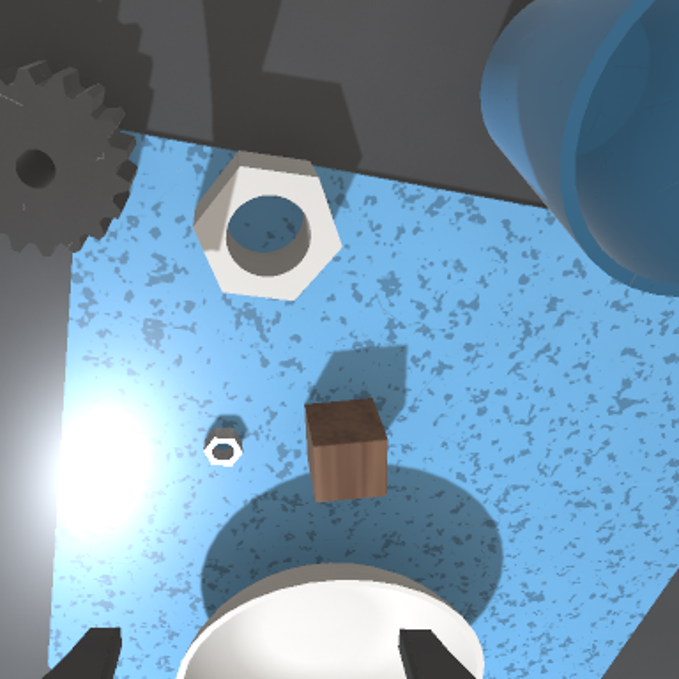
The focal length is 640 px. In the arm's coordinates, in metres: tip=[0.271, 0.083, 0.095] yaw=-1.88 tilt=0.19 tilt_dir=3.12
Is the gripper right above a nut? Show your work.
Nut: at (223, 455)
Where the gripper would land: (246, 408)
Offset right in the picture ≈ -0.010 m
Offset up in the picture ≈ -0.019 m
Picture right, in the arm's axes = (cos(yaw), sin(yaw)) = (cos(-1.88), sin(-1.88)) = (-0.304, -0.953)
Picture up, in the arm's axes = (-sin(yaw), cos(yaw)) = (0.953, -0.304)
Move = offset right × picture right + offset up × picture up = -0.010 × (-0.304, -0.953) + (-0.019) × (0.953, -0.304) = (-0.015, 0.015) m
Goal = tip + move = (0.271, 0.083) + (-0.015, 0.015) = (0.256, 0.098) m
Length of the move = √((-0.015)² + 0.015²) = 0.021 m
Lined up (within 0.02 m)? 0.021 ≥ 0.02, so no
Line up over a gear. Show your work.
Gear: at (20, 175)
Where the gripper would land: (246, 408)
Offset right in the picture ≈ -0.062 m
Offset up in the picture ≈ 0.093 m
Picture right, in the arm's axes = (cos(yaw), sin(yaw)) = (cos(-1.88), sin(-1.88)) = (-0.304, -0.953)
Picture up, in the arm's axes = (-sin(yaw), cos(yaw)) = (0.953, -0.304)
Move = offset right × picture right + offset up × picture up = -0.062 × (-0.304, -0.953) + 0.093 × (0.953, -0.304) = (0.107, 0.031) m
Goal = tip + move = (0.271, 0.083) + (0.107, 0.031) = (0.378, 0.114) m
Length of the move = √(0.107² + 0.031²) = 0.111 m
Lined up already (within 0.02 m)? 0.111 ≥ 0.02, so no
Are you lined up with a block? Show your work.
Block: at (345, 450)
Where the gripper would land: (246, 408)
Offset right in the picture ≈ 0.033 m
Offset up in the picture ≈ 0.000 m
Picture right, in the arm's axes = (cos(yaw), sin(yaw)) = (cos(-1.88), sin(-1.88)) = (-0.304, -0.953)
Picture up, in the arm's axes = (-sin(yaw), cos(yaw)) = (0.953, -0.304)
Move = offset right × picture right + offset up × picture up = 0.033 × (-0.304, -0.953) + 0.000 × (0.953, -0.304) = (-0.010, -0.031) m
Goal = tip + move = (0.271, 0.083) + (-0.010, -0.031) = (0.261, 0.052) m
Length of the move = √((-0.010)² + (-0.031)²) = 0.033 m
Lined up (within 0.02 m)? 0.033 ≥ 0.02, so no
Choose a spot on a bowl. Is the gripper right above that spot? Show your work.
Bowl: at (324, 626)
Where the gripper would land: (246, 408)
Offset right in the picture ≈ 0.034 m
Offset up in the picture ≈ -0.120 m
Picture right, in the arm's axes = (cos(yaw), sin(yaw)) = (cos(-1.88), sin(-1.88)) = (-0.304, -0.953)
Picture up, in the arm's axes = (-sin(yaw), cos(yaw)) = (0.953, -0.304)
Move = offset right × picture right + offset up × picture up = 0.034 × (-0.304, -0.953) + (-0.120) × (0.953, -0.304) = (-0.125, 0.004) m
Goal = tip + move = (0.271, 0.083) + (-0.125, 0.004) = (0.146, 0.087) m
Length of the move = √((-0.125)² + 0.004²) = 0.125 m
Lined up (within 0.02 m)? 0.125 ≥ 0.02, so no
